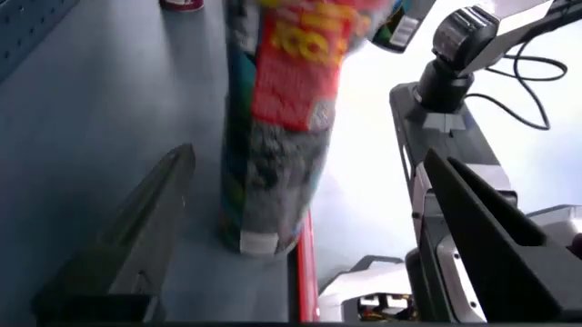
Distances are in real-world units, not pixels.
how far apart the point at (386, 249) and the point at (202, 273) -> 46.9 inches.
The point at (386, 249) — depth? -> 50.2 inches.
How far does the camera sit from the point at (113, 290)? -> 2.7 inches.
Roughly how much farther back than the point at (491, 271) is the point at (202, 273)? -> 5.1 inches.
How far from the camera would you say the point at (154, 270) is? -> 3.6 inches.
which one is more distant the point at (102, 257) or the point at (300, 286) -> The point at (300, 286).
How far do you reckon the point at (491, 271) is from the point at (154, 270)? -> 4.0 inches.
